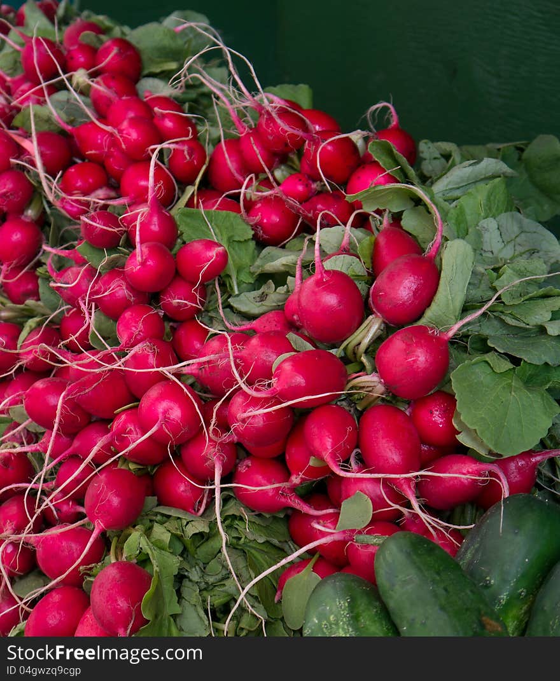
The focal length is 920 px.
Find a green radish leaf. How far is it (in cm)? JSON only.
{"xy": [451, 285], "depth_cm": 50.2}
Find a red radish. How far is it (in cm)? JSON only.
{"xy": [456, 481], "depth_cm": 48.6}
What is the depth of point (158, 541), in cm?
51.8
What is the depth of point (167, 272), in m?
0.57
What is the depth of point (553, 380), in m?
0.50
